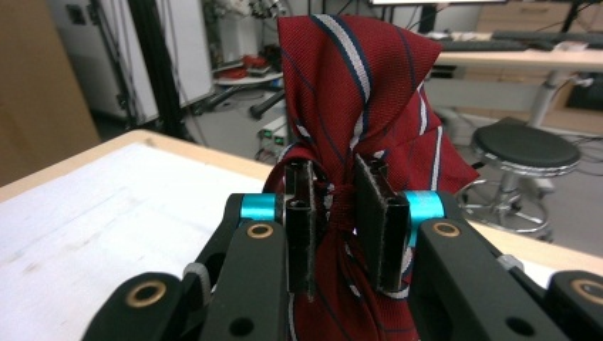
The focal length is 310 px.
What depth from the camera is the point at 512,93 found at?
1472mm

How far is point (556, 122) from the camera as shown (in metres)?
2.05

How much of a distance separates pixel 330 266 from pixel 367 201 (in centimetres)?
2.8

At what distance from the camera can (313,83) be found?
99 mm

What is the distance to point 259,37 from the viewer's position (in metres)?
2.88

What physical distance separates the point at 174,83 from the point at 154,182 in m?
0.96

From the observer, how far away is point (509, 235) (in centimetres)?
40.0

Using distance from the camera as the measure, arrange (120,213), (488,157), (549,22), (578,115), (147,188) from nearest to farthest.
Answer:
(120,213), (147,188), (488,157), (549,22), (578,115)

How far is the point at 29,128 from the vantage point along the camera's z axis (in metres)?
1.48

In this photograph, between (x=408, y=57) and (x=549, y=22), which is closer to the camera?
(x=408, y=57)

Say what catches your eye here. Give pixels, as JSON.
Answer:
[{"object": "red striped bow tie", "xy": [356, 91]}]

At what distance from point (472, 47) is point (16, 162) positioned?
211.4 centimetres

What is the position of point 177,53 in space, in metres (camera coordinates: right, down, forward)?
(-0.829, -0.780, 2.055)

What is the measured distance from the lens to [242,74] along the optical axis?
8.626 ft

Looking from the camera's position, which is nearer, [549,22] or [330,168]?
[330,168]

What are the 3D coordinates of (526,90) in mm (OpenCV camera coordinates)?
(1069, -379, 1454)

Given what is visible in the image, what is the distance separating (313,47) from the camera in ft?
0.31

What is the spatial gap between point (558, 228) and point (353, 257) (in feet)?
5.19
